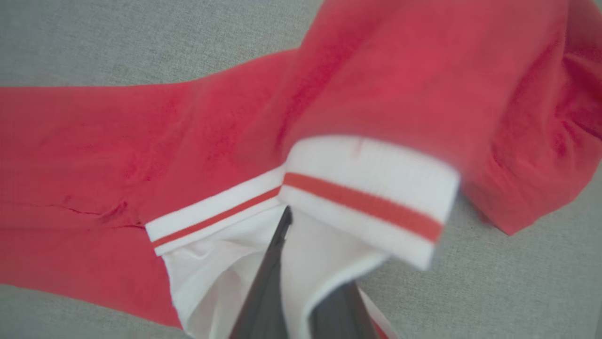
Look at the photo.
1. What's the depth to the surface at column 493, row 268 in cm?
16.0 centimetres
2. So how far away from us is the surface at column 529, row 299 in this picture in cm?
15.8 centimetres
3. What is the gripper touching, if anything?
The gripper is touching the white part of the fabric.
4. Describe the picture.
A dark gripper is at a red garment with white, red-striped bands, lying on a grey textured surface.
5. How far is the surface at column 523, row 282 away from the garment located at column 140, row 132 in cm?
29.0 centimetres
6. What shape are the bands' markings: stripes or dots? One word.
Stripes
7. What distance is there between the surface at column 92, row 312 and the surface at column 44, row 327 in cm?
4.1 centimetres
